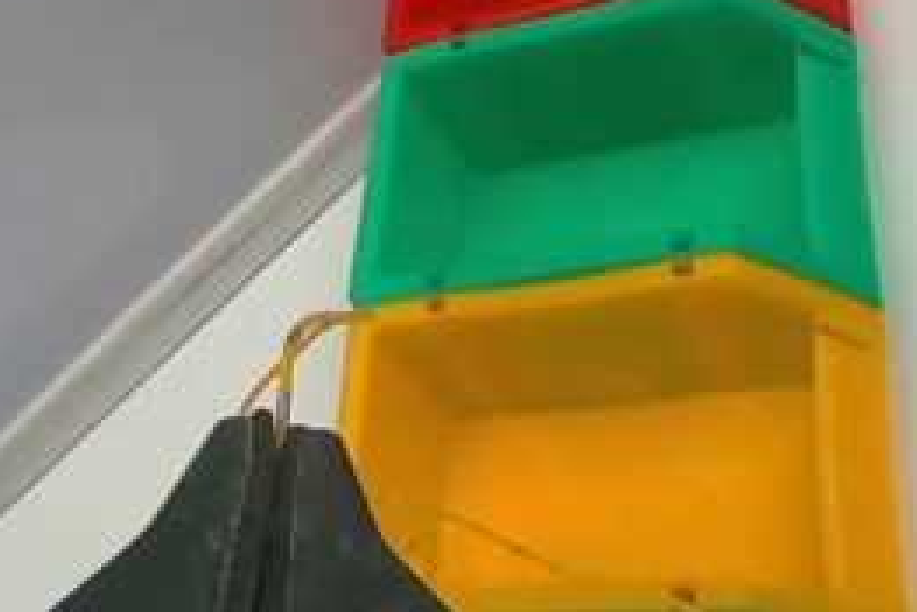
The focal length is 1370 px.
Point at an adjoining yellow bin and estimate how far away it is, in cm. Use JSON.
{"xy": [631, 438], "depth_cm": 50.8}
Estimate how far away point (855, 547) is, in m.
0.41
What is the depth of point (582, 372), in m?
0.50
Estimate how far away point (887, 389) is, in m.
0.45
